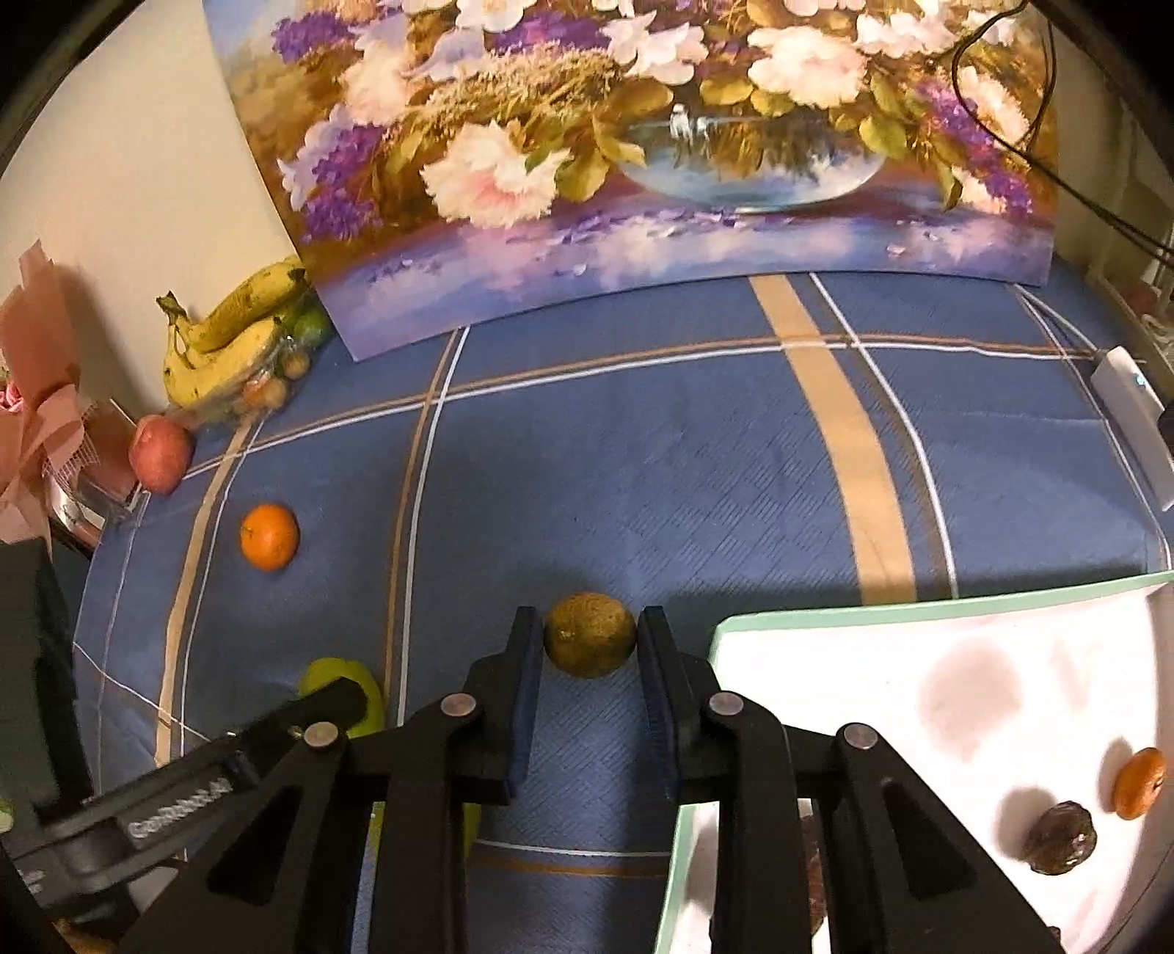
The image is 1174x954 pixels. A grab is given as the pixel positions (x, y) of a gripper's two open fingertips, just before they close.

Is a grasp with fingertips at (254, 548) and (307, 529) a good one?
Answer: Yes

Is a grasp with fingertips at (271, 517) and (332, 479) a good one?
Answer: No

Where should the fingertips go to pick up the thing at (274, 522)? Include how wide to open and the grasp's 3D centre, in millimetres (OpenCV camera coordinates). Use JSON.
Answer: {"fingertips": [[258, 587], [301, 498]], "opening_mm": 61, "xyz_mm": [-183, 23, 224]}

